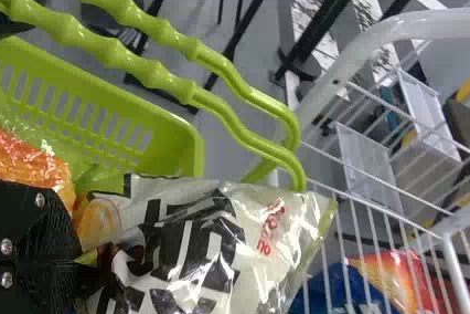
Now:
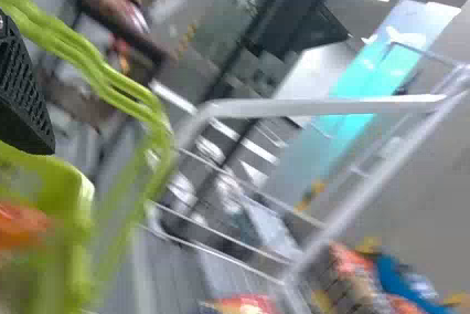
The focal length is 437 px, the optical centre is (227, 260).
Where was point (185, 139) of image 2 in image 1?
[351, 68]
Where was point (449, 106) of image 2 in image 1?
out of view
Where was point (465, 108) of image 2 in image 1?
out of view
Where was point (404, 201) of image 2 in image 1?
out of view
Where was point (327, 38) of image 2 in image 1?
out of view
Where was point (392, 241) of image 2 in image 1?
out of view
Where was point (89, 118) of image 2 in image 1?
out of view
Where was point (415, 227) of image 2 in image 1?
out of view
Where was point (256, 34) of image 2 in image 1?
out of view
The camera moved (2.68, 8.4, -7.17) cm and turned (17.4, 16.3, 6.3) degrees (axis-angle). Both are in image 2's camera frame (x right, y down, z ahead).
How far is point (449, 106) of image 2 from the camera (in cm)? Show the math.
Match in image 1: out of view, so can't triangulate
Depth by eye ≈ 51.2 cm
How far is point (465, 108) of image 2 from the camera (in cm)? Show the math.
Match in image 1: out of view, so can't triangulate
Depth by eye ≈ 183.1 cm
